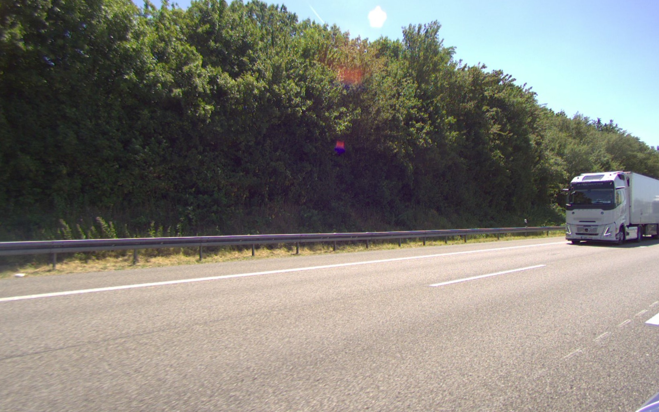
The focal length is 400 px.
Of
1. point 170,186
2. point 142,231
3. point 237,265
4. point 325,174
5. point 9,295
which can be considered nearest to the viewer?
point 9,295

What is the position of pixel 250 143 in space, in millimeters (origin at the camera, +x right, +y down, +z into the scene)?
(-3732, -2839, 18905)

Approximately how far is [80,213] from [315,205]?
35.7 feet

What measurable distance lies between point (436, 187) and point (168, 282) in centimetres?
2305

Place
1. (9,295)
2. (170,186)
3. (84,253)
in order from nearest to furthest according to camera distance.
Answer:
(9,295), (84,253), (170,186)

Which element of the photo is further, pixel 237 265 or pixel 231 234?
pixel 231 234

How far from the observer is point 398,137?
24.3 meters

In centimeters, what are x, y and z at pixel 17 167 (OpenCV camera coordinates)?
(-1039, -123, 1325)

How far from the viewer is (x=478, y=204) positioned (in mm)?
32899

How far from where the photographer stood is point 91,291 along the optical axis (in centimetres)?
750

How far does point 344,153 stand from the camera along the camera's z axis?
23402mm

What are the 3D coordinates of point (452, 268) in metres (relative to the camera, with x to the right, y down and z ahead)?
(3.42, 1.67, 11.05)

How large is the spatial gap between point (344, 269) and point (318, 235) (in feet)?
18.0

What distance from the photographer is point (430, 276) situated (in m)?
9.43

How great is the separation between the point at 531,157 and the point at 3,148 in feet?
128

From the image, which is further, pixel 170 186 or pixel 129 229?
pixel 170 186

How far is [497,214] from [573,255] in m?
19.4

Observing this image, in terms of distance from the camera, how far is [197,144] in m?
17.5

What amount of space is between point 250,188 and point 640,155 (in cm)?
6612

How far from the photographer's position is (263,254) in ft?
49.5

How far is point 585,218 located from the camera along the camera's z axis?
71.8ft

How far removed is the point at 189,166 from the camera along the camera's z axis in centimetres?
1697
